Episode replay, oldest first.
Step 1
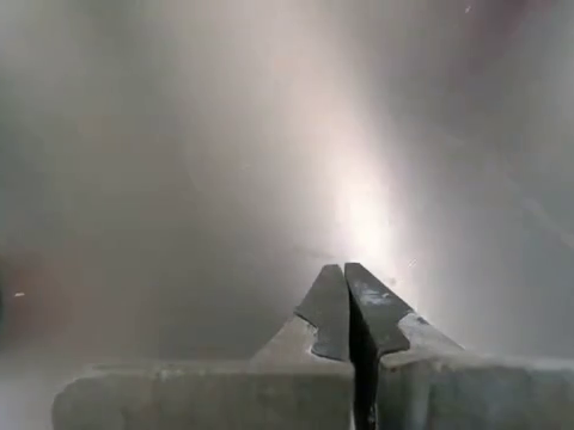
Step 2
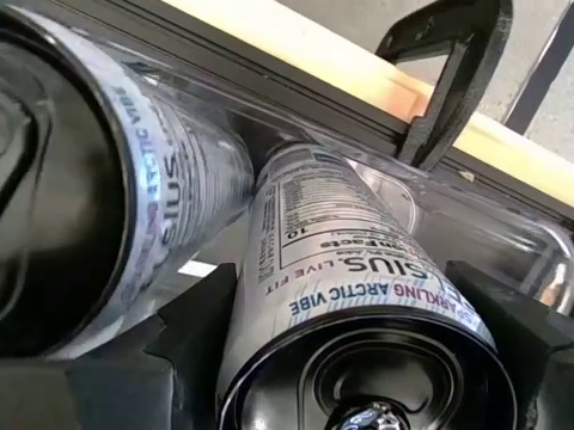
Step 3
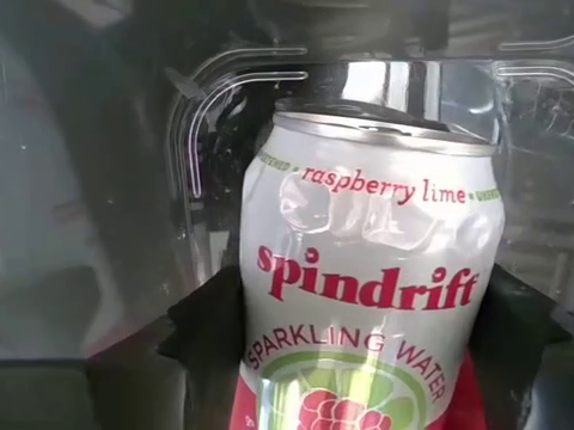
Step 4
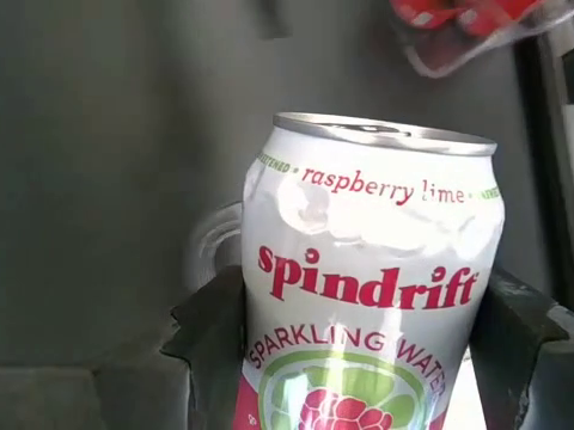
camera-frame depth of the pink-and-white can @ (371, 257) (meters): 0.07
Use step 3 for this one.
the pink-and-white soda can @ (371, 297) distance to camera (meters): 0.07
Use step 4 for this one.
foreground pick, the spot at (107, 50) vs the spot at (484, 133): spot at (107, 50)
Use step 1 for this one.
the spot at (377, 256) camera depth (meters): 0.18
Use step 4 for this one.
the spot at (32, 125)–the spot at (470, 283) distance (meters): 0.31
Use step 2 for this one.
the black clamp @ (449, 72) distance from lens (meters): 0.19
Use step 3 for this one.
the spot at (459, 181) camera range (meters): 0.07
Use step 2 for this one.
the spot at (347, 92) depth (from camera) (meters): 0.20
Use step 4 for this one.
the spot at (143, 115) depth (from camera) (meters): 0.30
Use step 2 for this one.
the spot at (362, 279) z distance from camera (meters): 0.07
